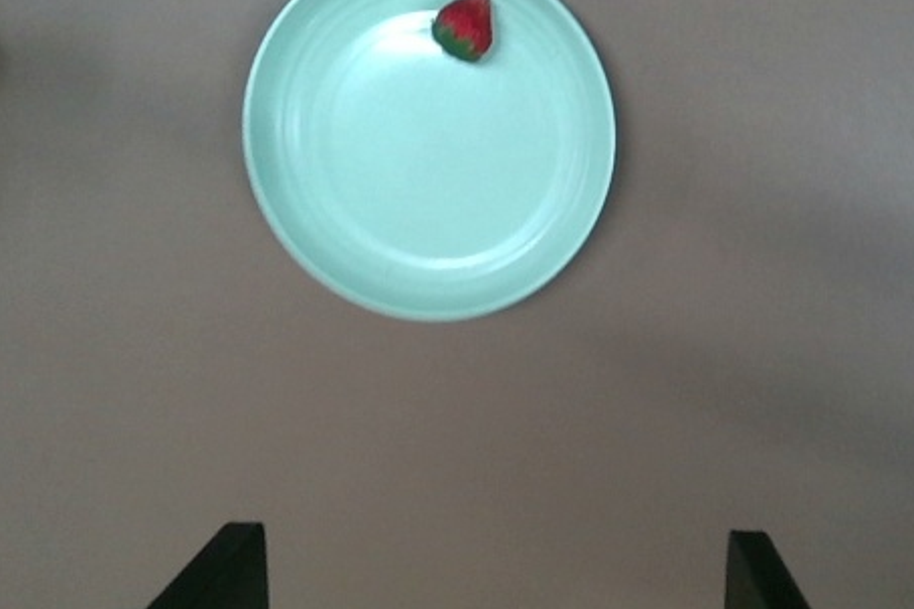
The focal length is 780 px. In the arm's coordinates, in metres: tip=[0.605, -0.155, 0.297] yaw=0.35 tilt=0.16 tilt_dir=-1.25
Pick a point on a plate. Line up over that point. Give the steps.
Plate: at (426, 190)
Going straight down, the gripper lands at: (530, 266)
Gap right in the picture: about -0.058 m
Gap up in the picture: about 0.042 m
Picture right, in the arm's axes = (cos(yaw), sin(yaw)) = (cos(0.35), sin(0.35)) = (0.939, 0.343)
Picture up, in the arm's axes = (-sin(yaw), cos(yaw)) = (-0.343, 0.939)
Move = gap right * picture right + gap up * picture up = -0.058 * (0.939, 0.343) + 0.042 * (-0.343, 0.939) = (-0.069, 0.020) m
Goal = tip + move = (0.605, -0.155) + (-0.069, 0.020) = (0.536, -0.135) m
Distance to move = sqrt((-0.069)^2 + 0.020^2) = 0.072 m
Lined up to begin with (within 0.02 m)? 0.072 >= 0.02, so no
